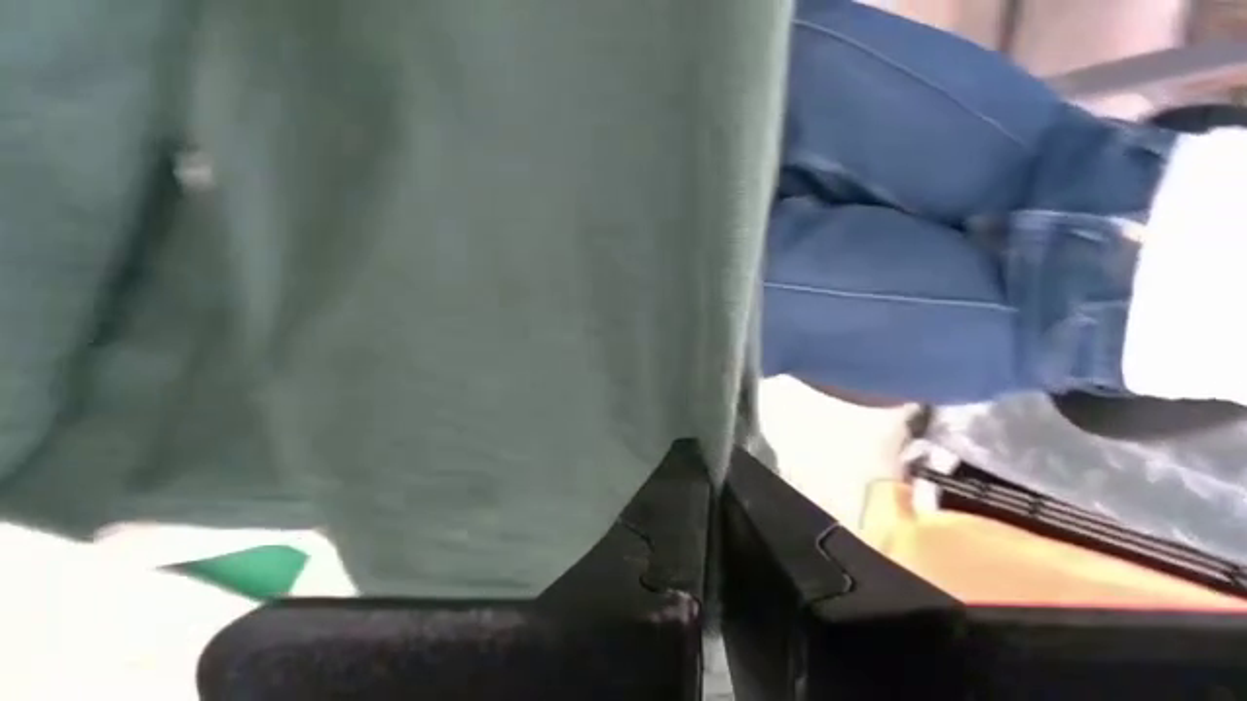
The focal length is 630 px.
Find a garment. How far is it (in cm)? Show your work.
Location: (963, 203)
Edges: (925, 400), (990, 53)
Span in the image = sqrt((990 - 925)^2 + (400 - 53)^2) = 353 px
Real span: about 37.9 cm
Depth = focal length * real span / span in the image = 630 * 37.9 / 353 = 67.6 cm
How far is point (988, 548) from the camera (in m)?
1.67
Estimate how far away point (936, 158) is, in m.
0.66
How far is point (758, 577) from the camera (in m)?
0.07
